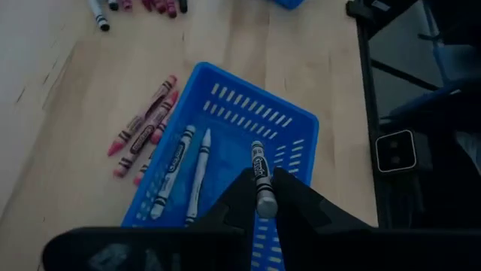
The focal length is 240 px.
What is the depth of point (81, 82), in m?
0.21
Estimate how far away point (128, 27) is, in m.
0.24
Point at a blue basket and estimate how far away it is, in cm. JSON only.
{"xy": [224, 105], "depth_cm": 21.7}
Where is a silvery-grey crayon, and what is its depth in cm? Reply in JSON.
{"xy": [184, 142], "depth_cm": 21.1}
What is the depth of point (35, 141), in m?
0.18
